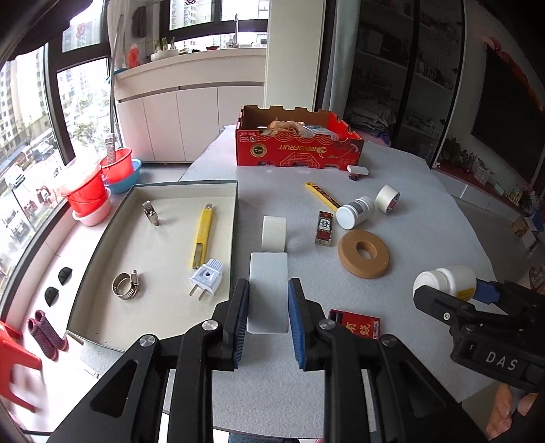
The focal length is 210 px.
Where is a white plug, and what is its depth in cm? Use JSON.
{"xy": [205, 281], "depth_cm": 23.2}
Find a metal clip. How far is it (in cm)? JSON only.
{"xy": [149, 212], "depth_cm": 29.0}
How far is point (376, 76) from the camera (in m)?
0.990
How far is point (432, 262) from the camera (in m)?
0.288
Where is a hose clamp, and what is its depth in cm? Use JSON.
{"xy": [125, 284], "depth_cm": 23.1}
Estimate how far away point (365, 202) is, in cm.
32.6
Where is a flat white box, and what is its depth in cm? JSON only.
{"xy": [268, 289], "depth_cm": 11.7}
